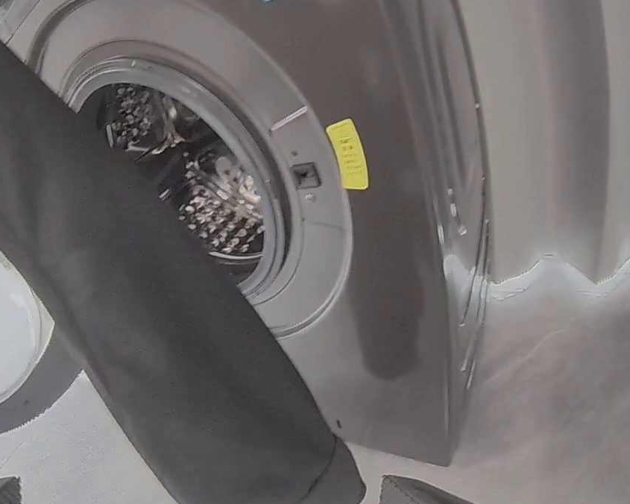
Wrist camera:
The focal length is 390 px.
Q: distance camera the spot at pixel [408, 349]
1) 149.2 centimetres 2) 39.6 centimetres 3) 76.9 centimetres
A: 2) 39.6 centimetres
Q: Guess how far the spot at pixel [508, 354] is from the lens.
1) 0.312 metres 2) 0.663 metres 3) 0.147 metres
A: 2) 0.663 metres
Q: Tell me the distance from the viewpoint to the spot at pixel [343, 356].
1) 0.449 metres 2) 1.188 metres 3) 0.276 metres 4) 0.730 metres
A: 1) 0.449 metres
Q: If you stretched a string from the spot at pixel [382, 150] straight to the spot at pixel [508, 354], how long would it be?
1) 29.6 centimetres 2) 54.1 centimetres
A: 2) 54.1 centimetres
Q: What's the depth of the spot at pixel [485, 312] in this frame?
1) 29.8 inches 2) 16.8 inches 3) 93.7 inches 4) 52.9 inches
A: 1) 29.8 inches
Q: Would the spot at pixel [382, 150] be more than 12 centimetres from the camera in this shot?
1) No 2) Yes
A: 2) Yes
